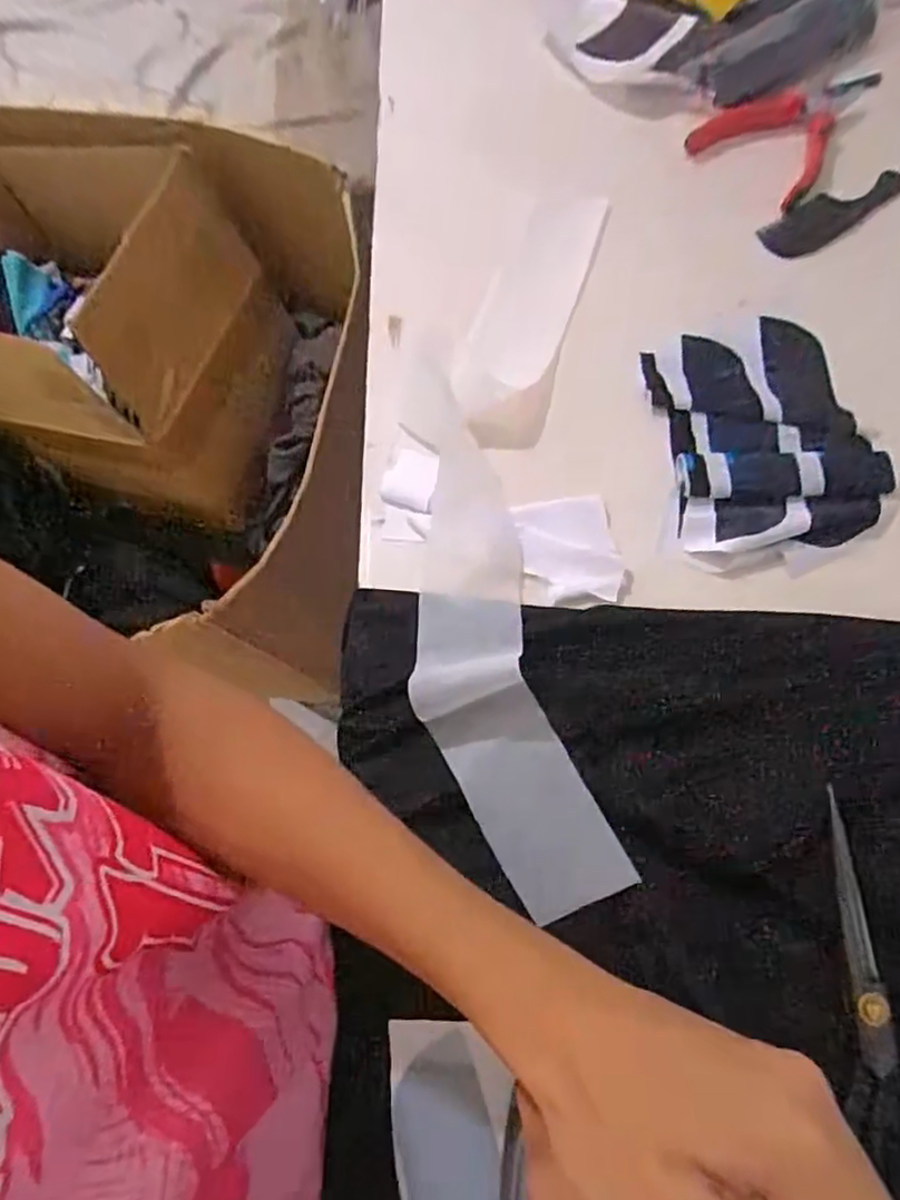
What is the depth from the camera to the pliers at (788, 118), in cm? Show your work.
Edges: (871, 72), (781, 211)
True span across the view ~ 14.6 cm
Span in pixels = sqrt((871 - 781)**2 + (211 - 72)**2) = 166 px
Focal length ~ 710 px
Distance from the camera = focal length * true span / span in pixels = 710 * 14.6 / 166 = 62.4 cm
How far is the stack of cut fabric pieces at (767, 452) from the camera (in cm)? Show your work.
Edges: (762, 315), (816, 549)
True span across the view ~ 17.2 cm
Span in pixels = sqrt((816 - 762)**2 + (549 - 315)**2) = 240 px
Distance from the camera = focal length * true span / span in pixels = 710 * 17.2 / 240 = 50.9 cm
